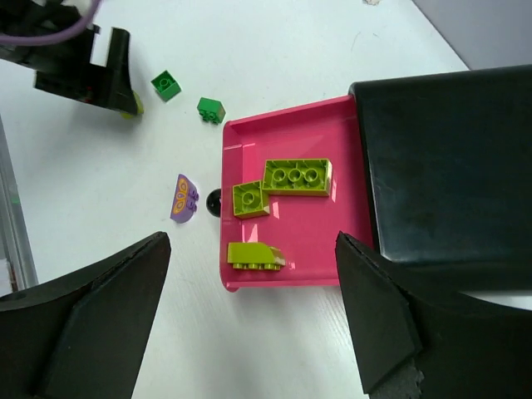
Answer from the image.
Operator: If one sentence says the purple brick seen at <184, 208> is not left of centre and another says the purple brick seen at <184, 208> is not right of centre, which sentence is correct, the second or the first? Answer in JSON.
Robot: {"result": "the second"}
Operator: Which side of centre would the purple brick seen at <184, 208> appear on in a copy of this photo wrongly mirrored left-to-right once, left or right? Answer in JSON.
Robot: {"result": "right"}
